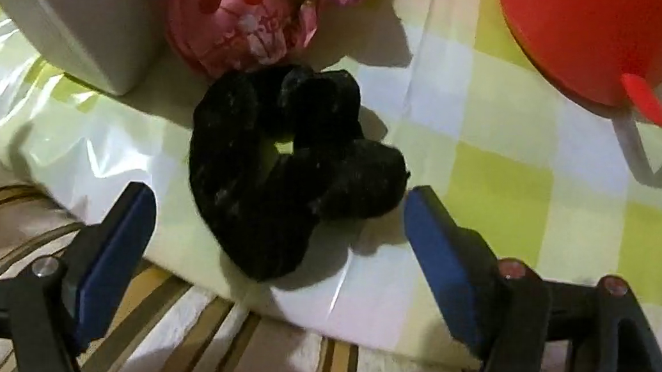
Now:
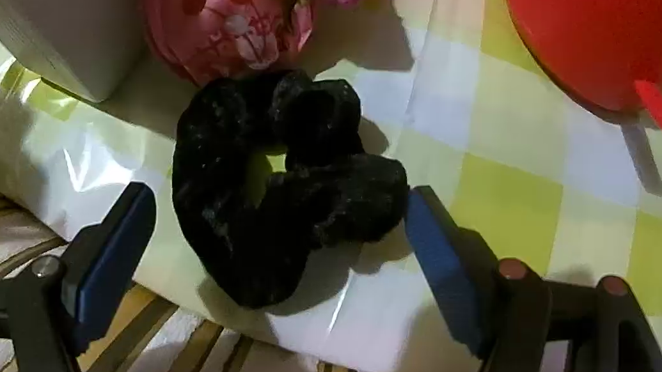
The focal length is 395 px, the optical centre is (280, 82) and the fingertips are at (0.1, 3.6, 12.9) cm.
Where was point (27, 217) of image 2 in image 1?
[47, 203]
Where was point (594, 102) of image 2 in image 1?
[585, 97]
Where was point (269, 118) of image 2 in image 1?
[278, 106]
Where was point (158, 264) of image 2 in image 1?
[173, 244]
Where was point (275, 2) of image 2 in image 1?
[283, 3]
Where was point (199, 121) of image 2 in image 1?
[214, 110]
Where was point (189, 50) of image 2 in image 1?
[205, 45]
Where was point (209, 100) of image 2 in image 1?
[223, 91]
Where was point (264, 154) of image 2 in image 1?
[273, 141]
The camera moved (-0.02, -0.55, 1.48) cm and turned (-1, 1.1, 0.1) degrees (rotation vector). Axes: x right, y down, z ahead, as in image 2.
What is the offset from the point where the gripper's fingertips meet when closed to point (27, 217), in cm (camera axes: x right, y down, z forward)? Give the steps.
In image 1: (47, 203)
Lens distortion: too large to triangulate
Depth: about 15.2 cm
Right of the camera: about -12.1 cm
Down from the camera: about 6.5 cm
Offset = (right, down, depth) - fingertips = (-12.1, 6.5, 15.2) - (0.1, 3.6, 12.9) = (-12.2, 2.9, 2.3) cm
Is that point where the fingertips would close? no
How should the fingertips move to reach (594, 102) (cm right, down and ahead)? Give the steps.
In image 1: (585, 97)
Lens distortion: too large to triangulate
Depth: about 15.6 cm
Right of the camera: about 16.2 cm
Down from the camera: about 1.1 cm
Offset = (right, down, depth) - fingertips = (16.2, 1.1, 15.6) - (0.1, 3.6, 12.9) = (16.1, -2.5, 2.7) cm
Is that point where the fingertips would close? no
